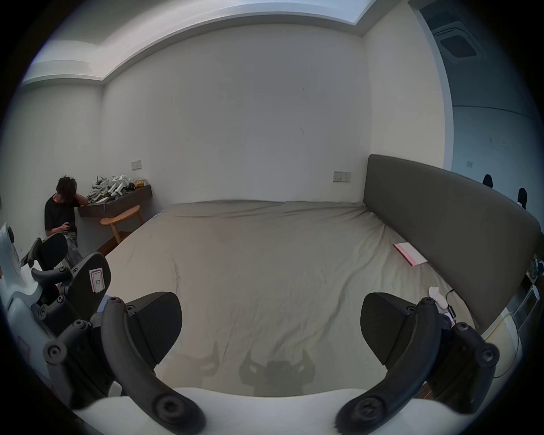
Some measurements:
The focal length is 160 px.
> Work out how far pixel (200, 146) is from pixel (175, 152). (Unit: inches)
approx 11.2 inches
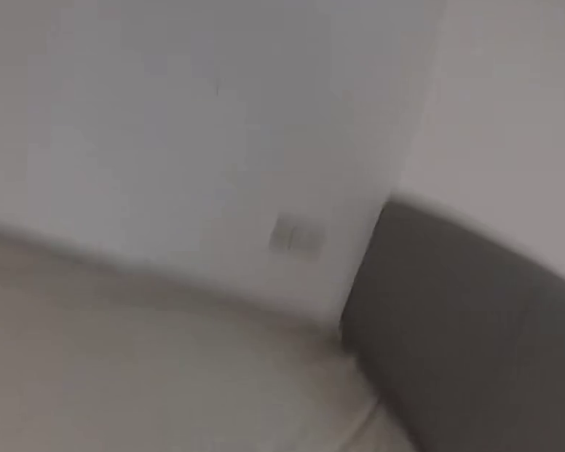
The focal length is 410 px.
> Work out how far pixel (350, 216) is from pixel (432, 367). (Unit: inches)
approx 25.2 inches
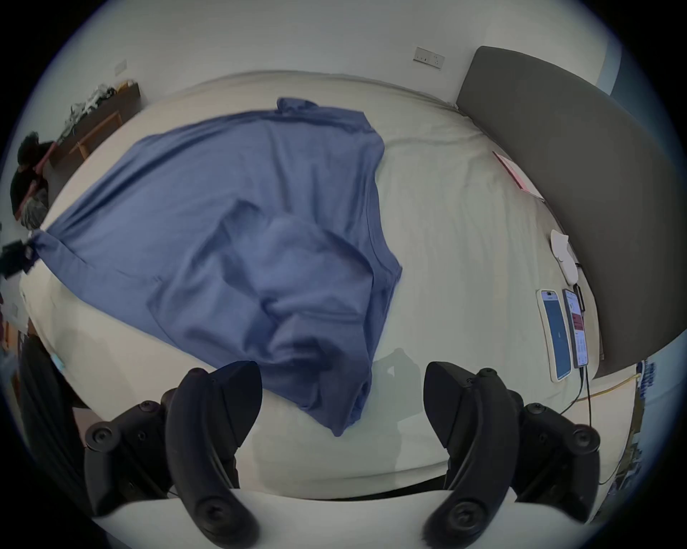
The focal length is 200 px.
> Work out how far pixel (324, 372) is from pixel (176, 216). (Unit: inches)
approx 10.0 inches
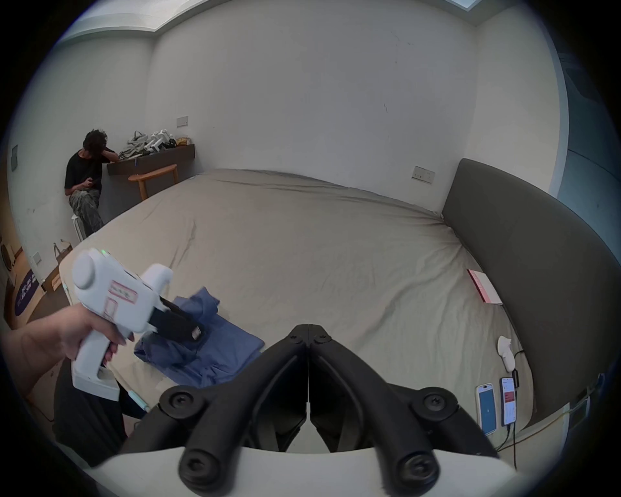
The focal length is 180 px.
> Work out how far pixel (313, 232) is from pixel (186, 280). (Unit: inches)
approx 19.2 inches
